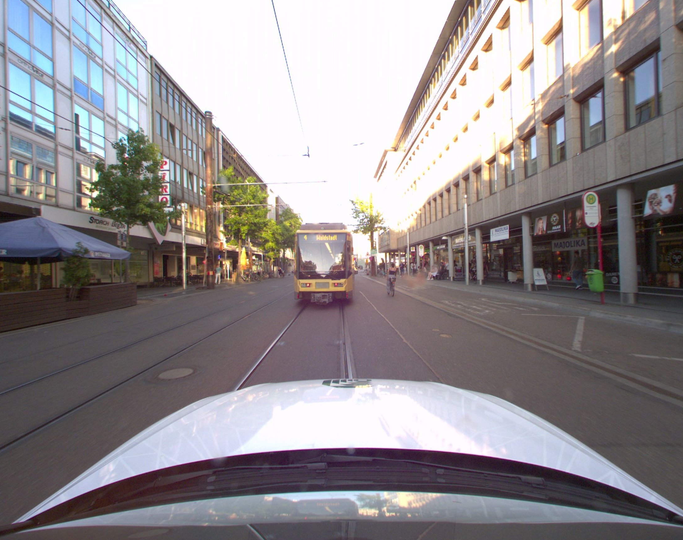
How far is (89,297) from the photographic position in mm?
10462

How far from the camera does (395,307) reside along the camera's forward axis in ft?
37.3

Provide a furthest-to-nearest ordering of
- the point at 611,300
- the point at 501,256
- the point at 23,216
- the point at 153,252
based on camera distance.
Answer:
1. the point at 501,256
2. the point at 153,252
3. the point at 23,216
4. the point at 611,300

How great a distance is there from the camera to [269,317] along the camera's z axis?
940 cm

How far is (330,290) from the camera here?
35.3 ft

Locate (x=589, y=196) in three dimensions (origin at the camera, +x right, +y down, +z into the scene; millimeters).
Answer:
(8040, -2347, 9711)

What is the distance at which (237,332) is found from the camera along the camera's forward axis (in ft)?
24.1

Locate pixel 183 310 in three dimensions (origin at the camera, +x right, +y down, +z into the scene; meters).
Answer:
(-6.06, 1.52, 11.66)

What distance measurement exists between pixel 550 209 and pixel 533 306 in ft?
21.1

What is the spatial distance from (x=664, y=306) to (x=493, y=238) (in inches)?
389

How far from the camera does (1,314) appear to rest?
777 cm

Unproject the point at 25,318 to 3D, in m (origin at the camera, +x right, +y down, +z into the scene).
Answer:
(-8.67, 1.31, 8.35)

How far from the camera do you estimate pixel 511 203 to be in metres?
15.5

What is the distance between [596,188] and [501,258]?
13.9 m

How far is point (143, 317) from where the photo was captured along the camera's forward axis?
10139 mm

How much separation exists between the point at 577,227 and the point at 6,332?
18602 mm

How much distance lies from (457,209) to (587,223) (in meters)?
13.9

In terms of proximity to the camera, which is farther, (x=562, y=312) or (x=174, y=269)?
(x=174, y=269)

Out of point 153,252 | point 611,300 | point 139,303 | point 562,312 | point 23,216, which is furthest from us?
point 153,252

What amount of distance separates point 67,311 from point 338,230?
9.20 metres

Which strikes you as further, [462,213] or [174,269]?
[174,269]

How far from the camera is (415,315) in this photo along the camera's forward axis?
31.1 ft

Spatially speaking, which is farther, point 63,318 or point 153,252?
point 153,252
